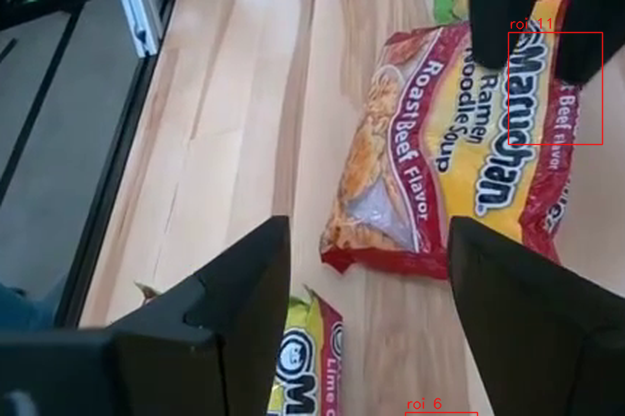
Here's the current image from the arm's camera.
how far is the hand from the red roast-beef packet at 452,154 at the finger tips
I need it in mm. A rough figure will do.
103

